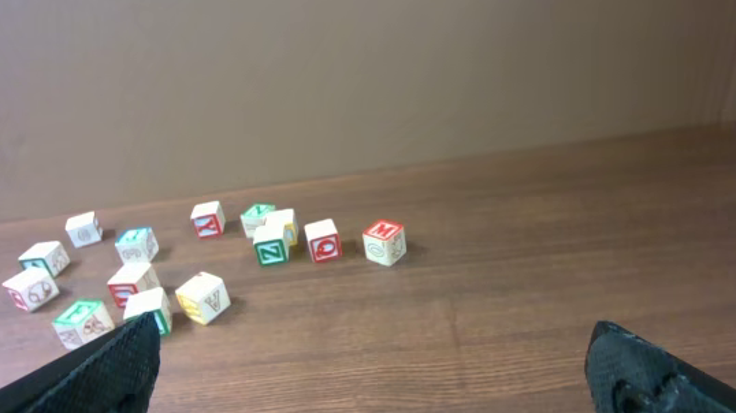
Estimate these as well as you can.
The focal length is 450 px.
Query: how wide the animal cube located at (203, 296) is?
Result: 4.1 centimeters
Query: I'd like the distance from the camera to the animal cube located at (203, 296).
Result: 38.1 centimeters
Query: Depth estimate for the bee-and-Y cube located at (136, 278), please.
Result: 41.5 centimeters
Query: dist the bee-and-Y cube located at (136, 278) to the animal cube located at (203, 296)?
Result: 8.4 centimeters
